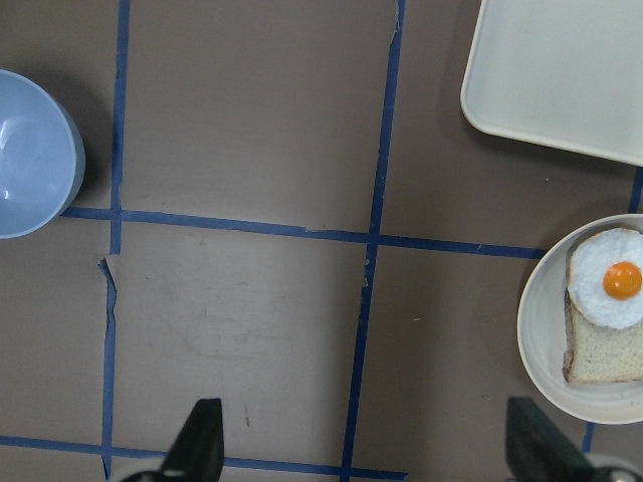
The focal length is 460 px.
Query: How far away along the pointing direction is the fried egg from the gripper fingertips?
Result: Around 25.7 centimetres.
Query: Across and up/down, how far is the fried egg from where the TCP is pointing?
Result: 24.0 centimetres to the right, 1.2 centimetres up.
